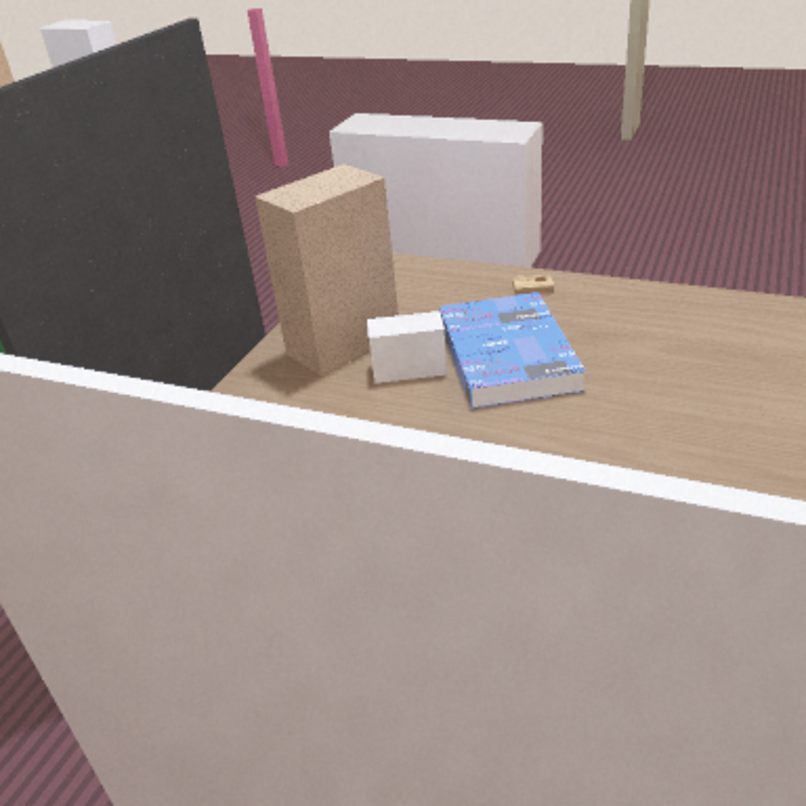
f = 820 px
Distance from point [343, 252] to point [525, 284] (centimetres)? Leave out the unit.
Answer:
36
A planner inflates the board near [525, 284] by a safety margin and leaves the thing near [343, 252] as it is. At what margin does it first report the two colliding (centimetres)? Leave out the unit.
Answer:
21
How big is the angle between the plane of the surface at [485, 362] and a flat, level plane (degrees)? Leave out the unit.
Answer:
0
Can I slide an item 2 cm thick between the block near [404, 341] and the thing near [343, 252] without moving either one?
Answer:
yes
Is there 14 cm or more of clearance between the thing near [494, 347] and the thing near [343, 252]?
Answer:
no
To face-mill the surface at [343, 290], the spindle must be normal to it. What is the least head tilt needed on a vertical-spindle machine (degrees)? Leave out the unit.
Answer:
90
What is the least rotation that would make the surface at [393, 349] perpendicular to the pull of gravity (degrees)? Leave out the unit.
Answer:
90
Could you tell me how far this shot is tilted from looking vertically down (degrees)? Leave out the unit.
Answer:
55
